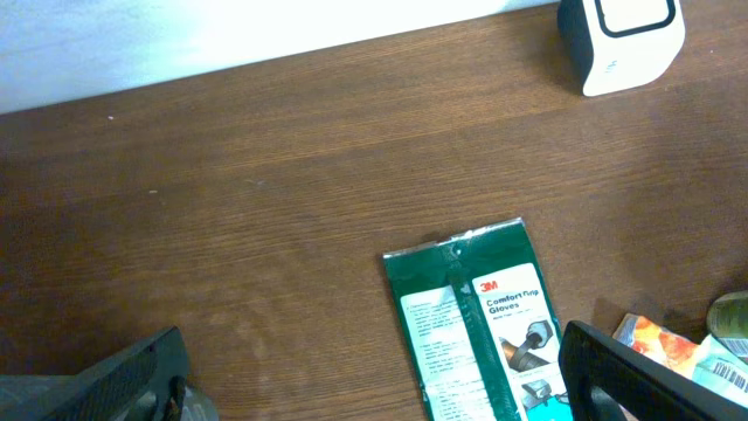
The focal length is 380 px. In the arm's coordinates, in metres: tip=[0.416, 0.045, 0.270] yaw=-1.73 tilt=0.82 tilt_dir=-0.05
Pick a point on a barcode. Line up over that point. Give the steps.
Barcode: at (722, 370)
Going straight down, the gripper lands at: (405, 349)
Offset right in the picture: about 0.256 m
Offset up in the picture: about -0.014 m
Picture right, in the arm's axes = (cos(yaw), sin(yaw)) = (cos(-1.73), sin(-1.73)) = (-0.159, -0.987)
Picture up, in the arm's axes = (-sin(yaw), cos(yaw)) = (0.987, -0.159)
Move = offset right * picture right + offset up * picture up = 0.256 * (-0.159, -0.987) + (-0.014) * (0.987, -0.159) = (-0.055, -0.250) m
Goal = tip + move = (0.416, 0.045) + (-0.055, -0.250) = (0.361, -0.205) m
Distance to move = sqrt((-0.055)^2 + (-0.250)^2) = 0.256 m
Lined up before the move (within 0.02 m)? 0.256 >= 0.02, so no
